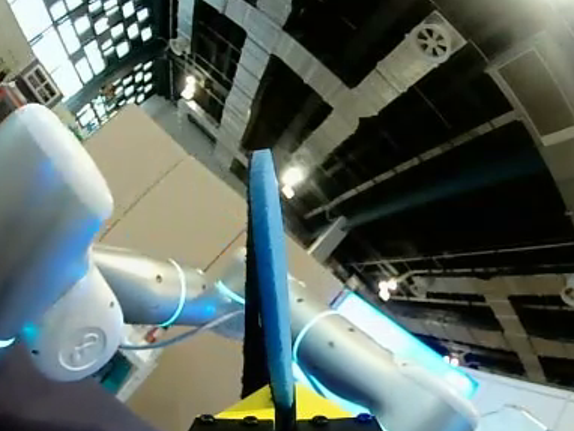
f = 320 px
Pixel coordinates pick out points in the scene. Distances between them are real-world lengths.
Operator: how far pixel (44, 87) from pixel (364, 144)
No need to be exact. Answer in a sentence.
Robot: Pixel (364, 144) lies at a distance from pixel (44, 87) of about 224 inches.
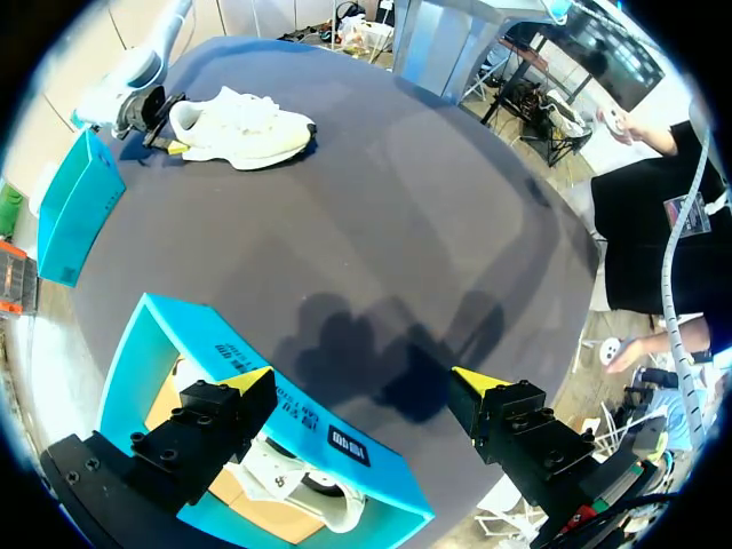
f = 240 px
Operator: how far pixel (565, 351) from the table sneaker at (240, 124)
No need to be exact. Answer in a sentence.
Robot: The table sneaker at (240, 124) lies at a distance from pixel (565, 351) of about 29 inches.
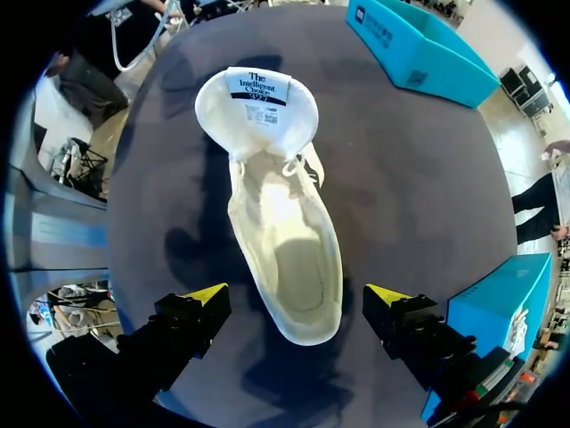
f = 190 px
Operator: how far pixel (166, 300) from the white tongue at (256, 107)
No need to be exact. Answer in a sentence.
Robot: The white tongue at (256, 107) lies at a distance from pixel (166, 300) of about 5 inches.
